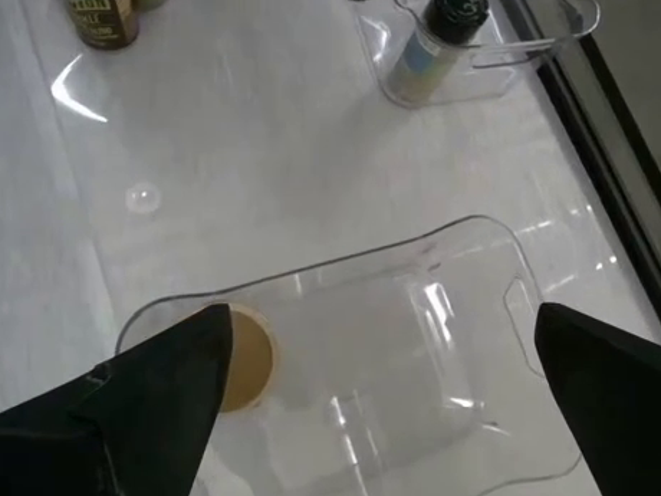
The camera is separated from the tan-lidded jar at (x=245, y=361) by 25.1 cm.
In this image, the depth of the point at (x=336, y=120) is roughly 42.5 cm.
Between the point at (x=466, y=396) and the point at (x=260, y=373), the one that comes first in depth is the point at (x=260, y=373).
